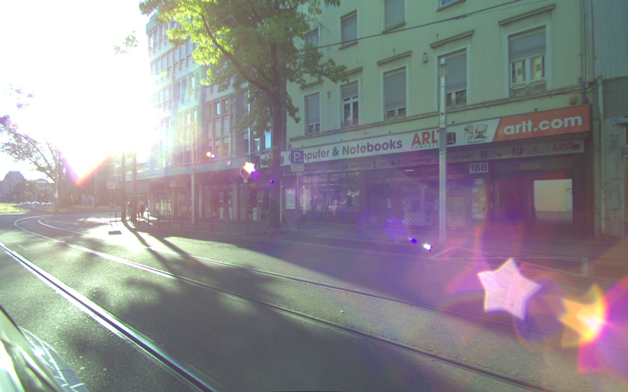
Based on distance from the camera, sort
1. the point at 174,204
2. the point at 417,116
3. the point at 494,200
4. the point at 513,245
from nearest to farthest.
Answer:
the point at 513,245 → the point at 494,200 → the point at 417,116 → the point at 174,204

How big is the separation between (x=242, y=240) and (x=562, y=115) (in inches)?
415

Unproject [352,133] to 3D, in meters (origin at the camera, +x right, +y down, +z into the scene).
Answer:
(2.20, -3.04, 16.69)

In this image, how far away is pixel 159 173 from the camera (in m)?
26.3

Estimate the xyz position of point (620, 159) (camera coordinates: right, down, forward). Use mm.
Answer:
(9623, -1053, 10080)

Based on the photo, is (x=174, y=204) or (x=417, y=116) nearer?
(x=417, y=116)

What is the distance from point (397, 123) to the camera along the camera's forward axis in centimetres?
1503

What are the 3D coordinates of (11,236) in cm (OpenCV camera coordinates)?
(-1192, 164, 1305)

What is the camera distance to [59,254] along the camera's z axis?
8.44m

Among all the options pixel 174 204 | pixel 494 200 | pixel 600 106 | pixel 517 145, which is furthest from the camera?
pixel 174 204

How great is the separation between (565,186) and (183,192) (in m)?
34.7

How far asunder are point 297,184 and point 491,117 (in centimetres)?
1089

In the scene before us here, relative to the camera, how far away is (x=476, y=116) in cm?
1106

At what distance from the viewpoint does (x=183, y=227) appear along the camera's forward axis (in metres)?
17.7

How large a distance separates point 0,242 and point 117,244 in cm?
493

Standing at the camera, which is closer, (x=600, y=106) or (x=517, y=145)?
(x=600, y=106)

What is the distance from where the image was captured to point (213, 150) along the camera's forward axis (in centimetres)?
2597

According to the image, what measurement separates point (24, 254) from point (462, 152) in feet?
48.1

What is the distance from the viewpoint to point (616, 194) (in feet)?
33.3

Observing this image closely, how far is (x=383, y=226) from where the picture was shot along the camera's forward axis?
1417cm

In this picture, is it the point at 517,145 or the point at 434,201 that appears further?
the point at 434,201

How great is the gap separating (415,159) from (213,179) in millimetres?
16866

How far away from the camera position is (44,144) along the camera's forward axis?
52679mm
